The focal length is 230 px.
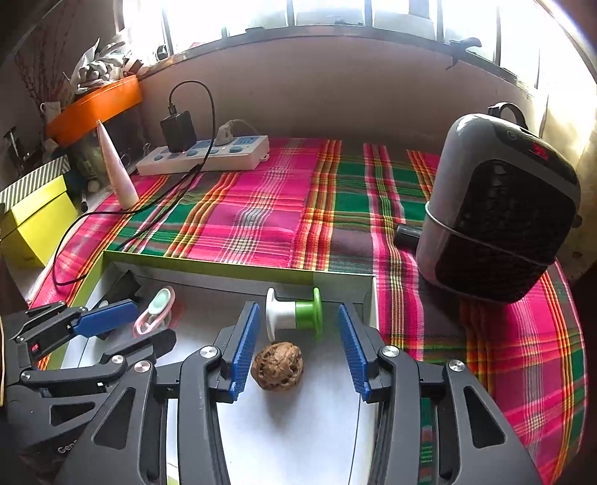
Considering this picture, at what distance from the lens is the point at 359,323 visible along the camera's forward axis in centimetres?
9.8

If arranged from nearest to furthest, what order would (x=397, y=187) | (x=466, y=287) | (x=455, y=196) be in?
(x=455, y=196)
(x=466, y=287)
(x=397, y=187)

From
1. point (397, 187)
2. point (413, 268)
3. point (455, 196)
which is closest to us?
point (455, 196)

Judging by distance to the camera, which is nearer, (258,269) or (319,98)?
(258,269)

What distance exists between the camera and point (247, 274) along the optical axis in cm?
14.6

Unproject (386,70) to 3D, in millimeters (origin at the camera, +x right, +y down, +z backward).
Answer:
(157, -314, -285)

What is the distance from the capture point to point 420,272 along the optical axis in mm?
158

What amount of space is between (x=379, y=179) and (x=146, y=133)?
0.552 metres

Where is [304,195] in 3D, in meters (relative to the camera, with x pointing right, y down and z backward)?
(0.008, -0.061, -0.251)

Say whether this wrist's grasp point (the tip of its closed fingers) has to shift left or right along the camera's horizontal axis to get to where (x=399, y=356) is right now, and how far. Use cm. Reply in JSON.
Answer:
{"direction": "right", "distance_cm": 3.7}

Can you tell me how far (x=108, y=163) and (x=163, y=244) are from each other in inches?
6.46

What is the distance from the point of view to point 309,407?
0.112 m

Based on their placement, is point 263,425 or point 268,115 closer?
point 263,425

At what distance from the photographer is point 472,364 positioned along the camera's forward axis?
112 mm

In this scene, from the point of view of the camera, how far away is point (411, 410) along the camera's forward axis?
0.048 metres

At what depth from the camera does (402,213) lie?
0.222 m

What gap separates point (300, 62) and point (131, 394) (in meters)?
0.467

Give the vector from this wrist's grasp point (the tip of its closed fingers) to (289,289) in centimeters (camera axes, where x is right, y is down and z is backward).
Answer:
(-0.6, -1.1, -2.0)

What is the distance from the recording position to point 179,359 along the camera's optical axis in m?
0.133

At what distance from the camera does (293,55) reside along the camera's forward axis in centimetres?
30.1

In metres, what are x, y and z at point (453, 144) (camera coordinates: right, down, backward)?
(0.088, -0.059, -0.096)

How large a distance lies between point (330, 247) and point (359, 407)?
12.6 cm

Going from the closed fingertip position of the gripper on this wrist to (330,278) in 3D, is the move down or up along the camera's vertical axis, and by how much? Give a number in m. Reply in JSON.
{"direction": "up", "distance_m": 0.019}

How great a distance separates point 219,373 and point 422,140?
46.6cm

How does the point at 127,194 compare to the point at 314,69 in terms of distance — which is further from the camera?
the point at 314,69

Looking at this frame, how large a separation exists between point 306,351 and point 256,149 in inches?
10.56

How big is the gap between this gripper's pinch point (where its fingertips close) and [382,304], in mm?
67
